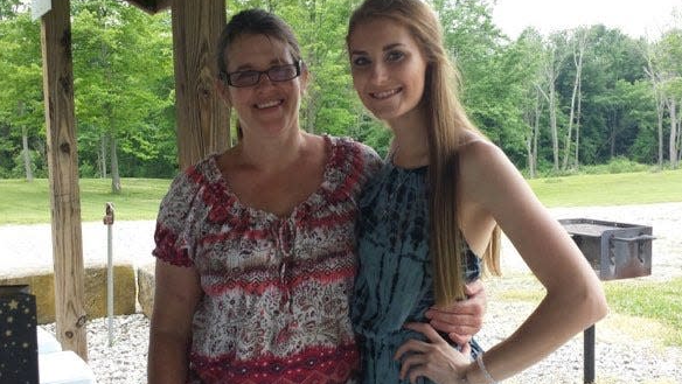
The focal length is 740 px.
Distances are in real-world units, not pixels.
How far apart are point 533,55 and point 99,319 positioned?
9.73 metres

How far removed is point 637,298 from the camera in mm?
7324

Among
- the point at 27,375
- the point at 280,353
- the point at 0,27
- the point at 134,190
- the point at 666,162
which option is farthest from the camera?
the point at 134,190

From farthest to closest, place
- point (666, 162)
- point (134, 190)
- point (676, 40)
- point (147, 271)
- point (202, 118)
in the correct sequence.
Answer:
point (134, 190), point (666, 162), point (676, 40), point (147, 271), point (202, 118)

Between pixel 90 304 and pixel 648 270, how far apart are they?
4.28 meters

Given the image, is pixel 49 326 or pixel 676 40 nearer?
pixel 49 326

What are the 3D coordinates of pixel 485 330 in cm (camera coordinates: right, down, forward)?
(131, 127, 674)

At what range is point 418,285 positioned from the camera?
4.14ft

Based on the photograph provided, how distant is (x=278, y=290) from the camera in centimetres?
124

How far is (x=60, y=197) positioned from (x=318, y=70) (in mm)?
7706

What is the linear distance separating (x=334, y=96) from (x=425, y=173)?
10.1 metres

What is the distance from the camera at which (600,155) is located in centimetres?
1243

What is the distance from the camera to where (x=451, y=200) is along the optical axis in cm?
121

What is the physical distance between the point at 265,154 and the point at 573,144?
12688 millimetres

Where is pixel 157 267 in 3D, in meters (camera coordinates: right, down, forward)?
(-0.33, 0.14, 1.33)

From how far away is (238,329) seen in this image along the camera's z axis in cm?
126

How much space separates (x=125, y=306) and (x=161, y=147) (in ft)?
50.3

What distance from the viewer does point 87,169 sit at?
22480 millimetres

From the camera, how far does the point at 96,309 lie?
6127 millimetres

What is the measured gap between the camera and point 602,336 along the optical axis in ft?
20.9

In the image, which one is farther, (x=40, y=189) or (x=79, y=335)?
(x=40, y=189)

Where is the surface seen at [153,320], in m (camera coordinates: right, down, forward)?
(-0.34, 0.24, 1.35)

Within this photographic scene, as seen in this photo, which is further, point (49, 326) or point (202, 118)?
point (49, 326)
